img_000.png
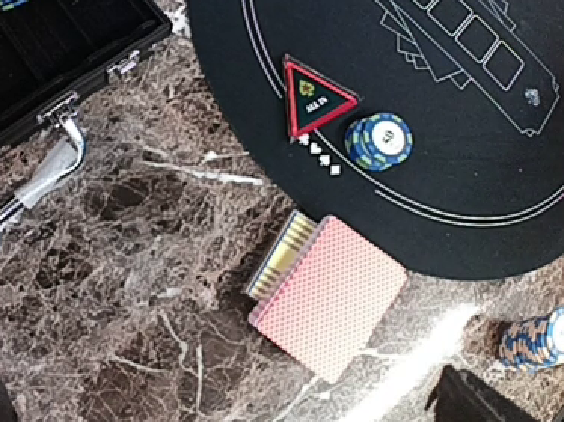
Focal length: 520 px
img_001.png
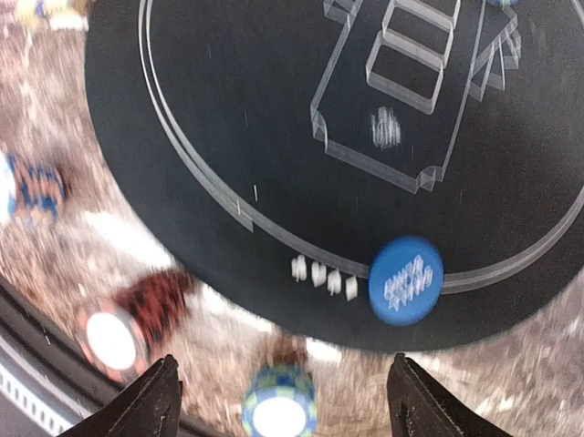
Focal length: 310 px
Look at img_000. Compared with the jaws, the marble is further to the left in the image.
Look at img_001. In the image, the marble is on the right.
